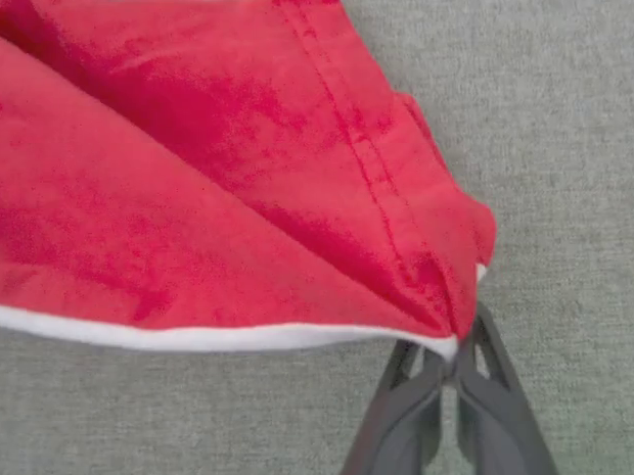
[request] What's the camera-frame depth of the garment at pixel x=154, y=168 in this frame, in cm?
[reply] 16.1 cm
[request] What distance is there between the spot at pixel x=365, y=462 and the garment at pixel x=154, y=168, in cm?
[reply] 11.8 cm
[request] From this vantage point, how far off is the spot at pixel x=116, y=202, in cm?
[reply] 16.2 cm
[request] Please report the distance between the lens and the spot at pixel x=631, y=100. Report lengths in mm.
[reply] 147 mm
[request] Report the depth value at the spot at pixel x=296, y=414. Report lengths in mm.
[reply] 135 mm
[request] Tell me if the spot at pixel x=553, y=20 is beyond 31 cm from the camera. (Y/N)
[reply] N
